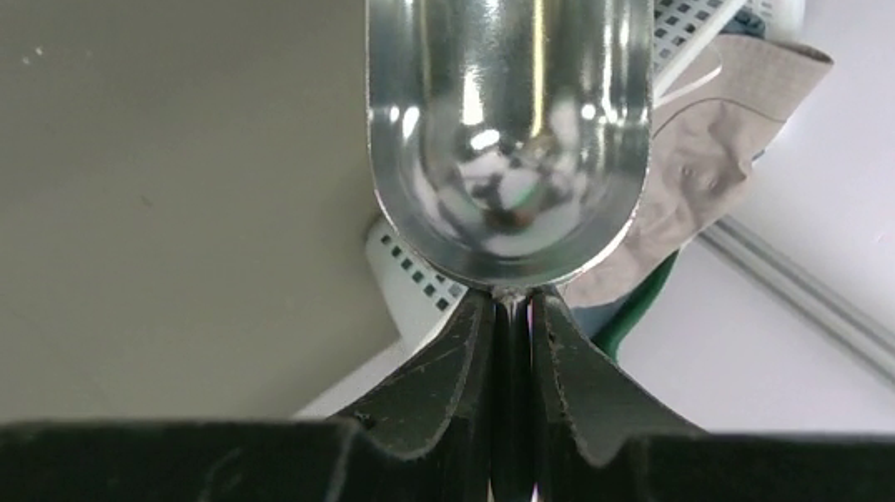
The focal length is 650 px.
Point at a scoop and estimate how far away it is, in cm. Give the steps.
Position in the image: (511, 12)
Edges: (368, 47), (651, 47)
Size in pixels = 651 - 368 = 283 px
Physical size ~ 5.0 cm
Distance from the camera = focal length * physical size / size in pixels = 650 * 5.0 / 283 = 11.5 cm
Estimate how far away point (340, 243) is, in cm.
41.1
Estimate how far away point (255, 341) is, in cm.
40.9
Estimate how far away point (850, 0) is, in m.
0.478
